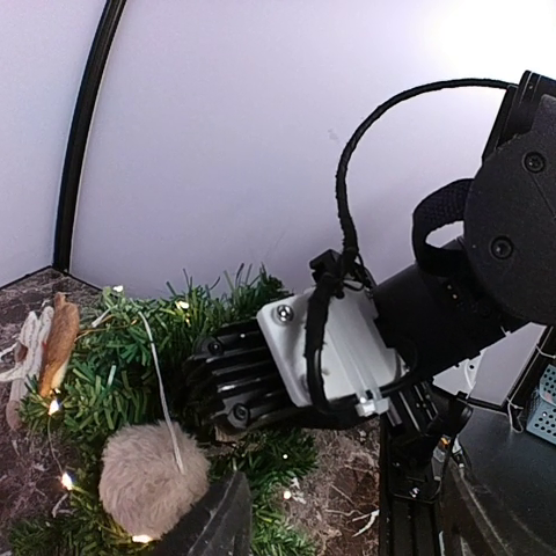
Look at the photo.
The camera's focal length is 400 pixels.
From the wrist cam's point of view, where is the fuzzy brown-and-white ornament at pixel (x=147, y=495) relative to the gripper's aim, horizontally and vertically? 81 millimeters left, 49 millimeters down
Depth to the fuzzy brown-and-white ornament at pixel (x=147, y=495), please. ~135 millimeters
